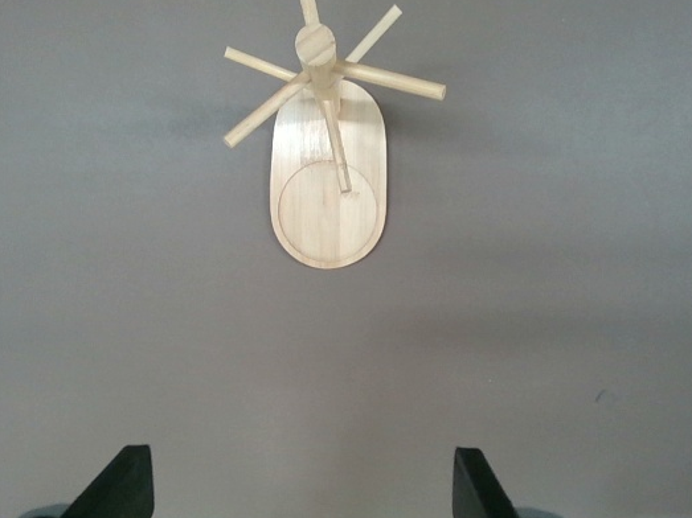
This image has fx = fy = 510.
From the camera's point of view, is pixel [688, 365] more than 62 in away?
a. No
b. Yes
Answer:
a. No
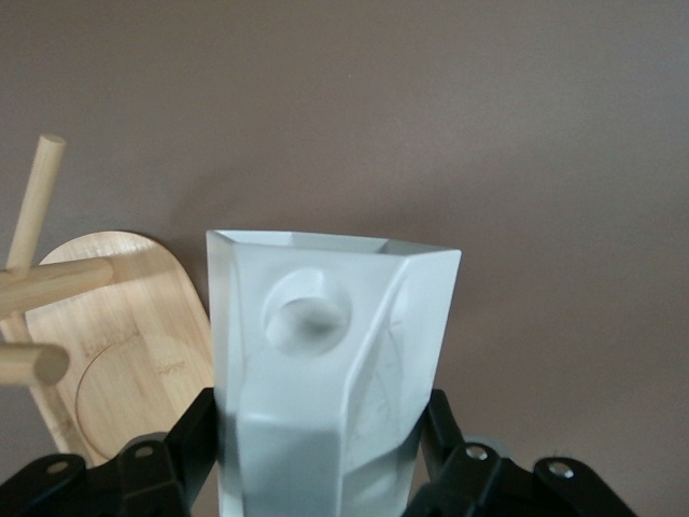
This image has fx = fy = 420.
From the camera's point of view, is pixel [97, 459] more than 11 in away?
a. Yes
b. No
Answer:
a. Yes
